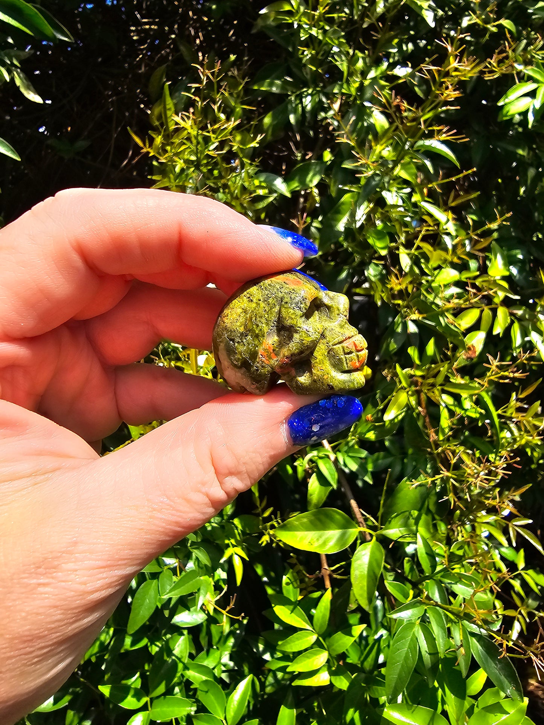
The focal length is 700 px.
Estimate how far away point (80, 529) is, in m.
0.145
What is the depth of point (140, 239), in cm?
18.5
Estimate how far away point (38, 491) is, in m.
0.148
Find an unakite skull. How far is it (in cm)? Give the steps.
Location: (288, 337)
Edge pixels: (216, 324), (366, 351)
Span in pixels = √((366 - 216)² + (351 - 324)²) = 152 px
True span ≈ 3.8 cm
Distance = focal length · true span / span in pixels = 700 · 3.8 / 152 = 17.5 cm
